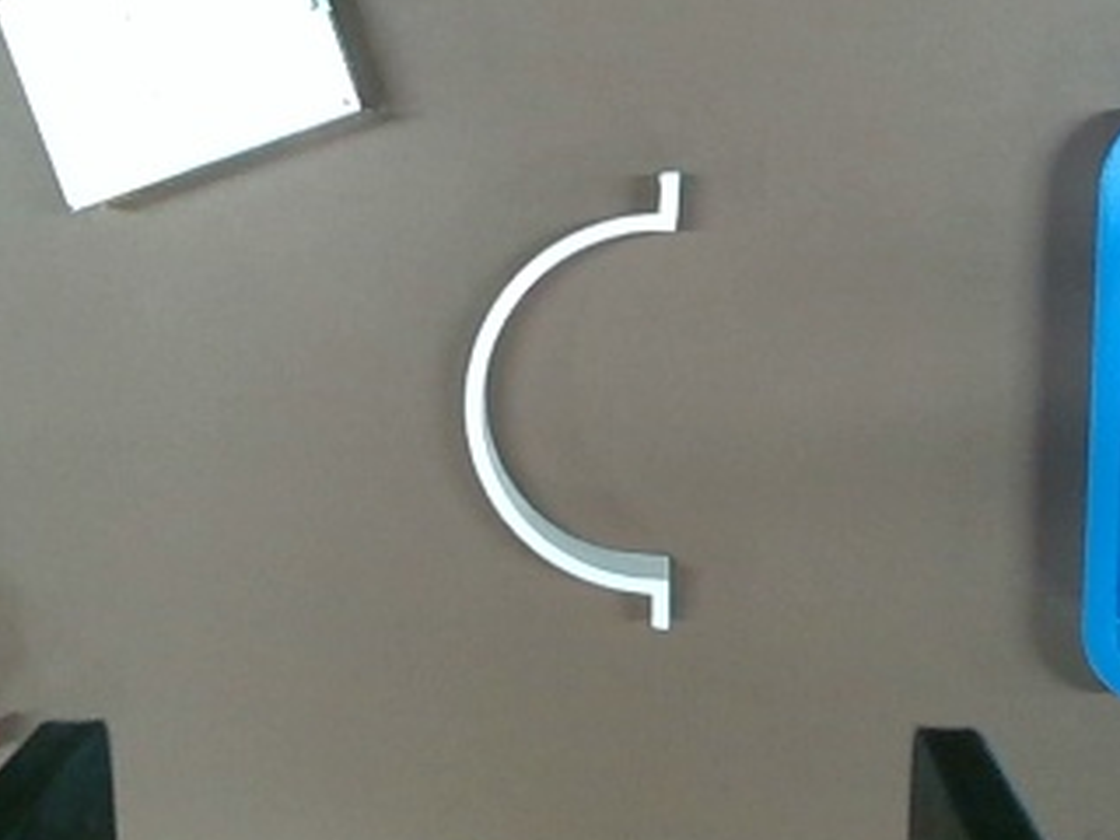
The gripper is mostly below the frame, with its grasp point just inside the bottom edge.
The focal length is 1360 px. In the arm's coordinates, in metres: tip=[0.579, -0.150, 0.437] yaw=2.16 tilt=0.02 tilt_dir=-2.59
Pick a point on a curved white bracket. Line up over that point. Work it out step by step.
Curved white bracket: at (635, 572)
Where the gripper would land: (574, 355)
Error right in the image ≈ 0.025 m
Error up in the image ≈ -0.094 m
Image right, in the arm's axes = (cos(yaw), sin(yaw)) = (cos(2.16), sin(2.16)) = (-0.556, 0.831)
Image up, in the arm's axes = (-sin(yaw), cos(yaw)) = (-0.831, -0.556)
Move = error right × image right + error up × image up = 0.025 × (-0.556, 0.831) + (-0.094) × (-0.831, -0.556) = (0.064, 0.073) m
New position = tip + move = (0.579, -0.150) + (0.064, 0.073) = (0.643, -0.077) m
Distance to move = √(0.064² + 0.073²) = 0.097 m
Already lined up (within 0.02 m)? 0.097 ≥ 0.02, so no
